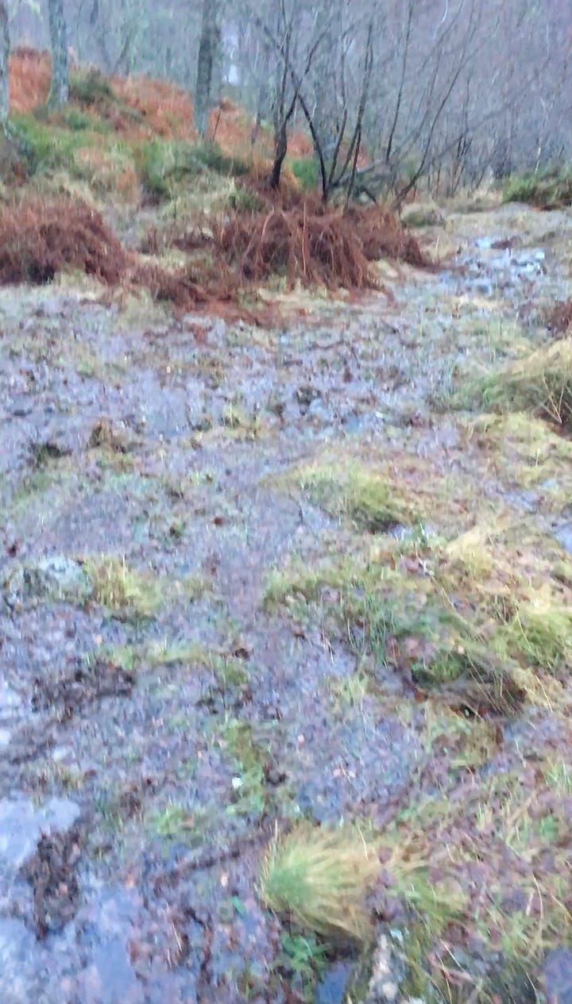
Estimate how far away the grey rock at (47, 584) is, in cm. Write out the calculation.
Endpoints: (3, 582), (88, 578)
Actual size ~ 37.3 cm
Size in pixels = sqrt((88 - 3)**2 + (582 - 578)**2) = 85 px
Focal length ~ 760 px
Distance = focal length * actual size / size in pixels = 760 * 37.3 / 85 = 333.5 cm
